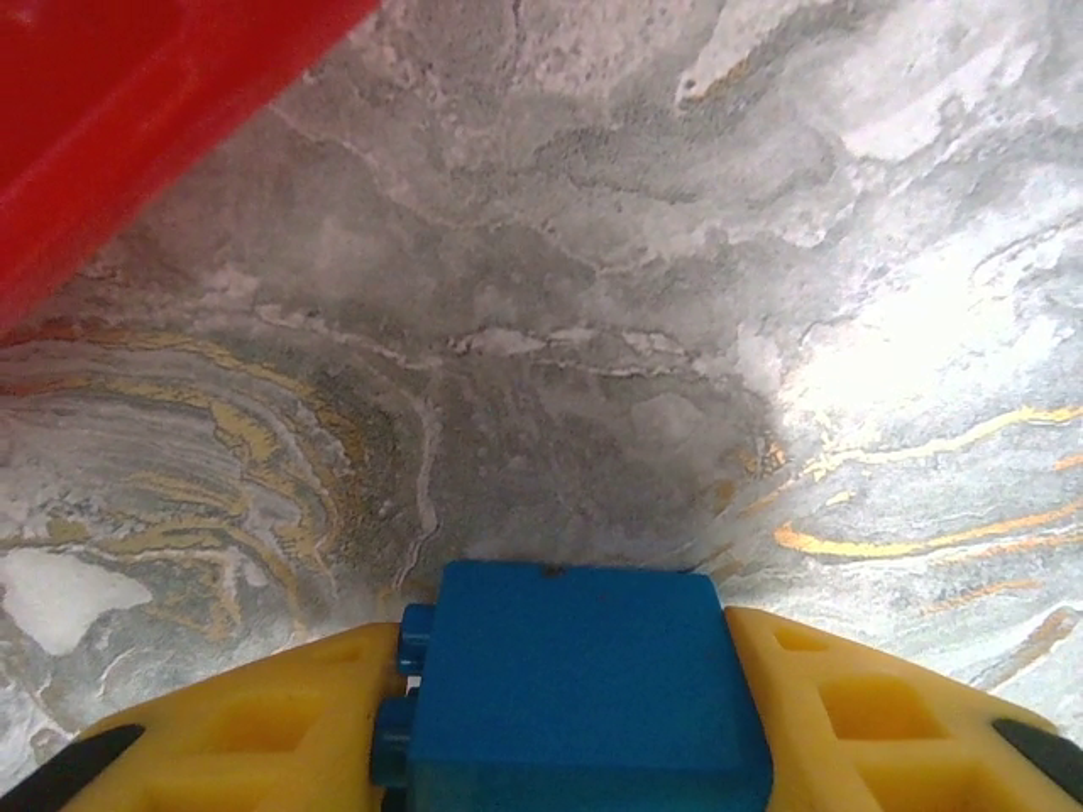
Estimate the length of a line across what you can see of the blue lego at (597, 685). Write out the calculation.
True size ≈ 3.8 cm
Edge pixels: (415, 685), (747, 685)
Size in pixels = 747 − 415 = 332 px
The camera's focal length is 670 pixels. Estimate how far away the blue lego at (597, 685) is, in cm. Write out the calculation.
Depth = focal length × true size ÷ size in pixels = 670 × 3.8 ÷ 332 = 7.7 cm
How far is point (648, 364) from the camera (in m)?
0.08
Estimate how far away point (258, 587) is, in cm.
9.7
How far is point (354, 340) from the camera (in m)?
0.08
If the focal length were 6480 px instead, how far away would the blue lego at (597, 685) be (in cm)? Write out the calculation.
Depth = focal length × true size ÷ size in pixels = 6480 × 3.8 ÷ 332 = 74.2 cm
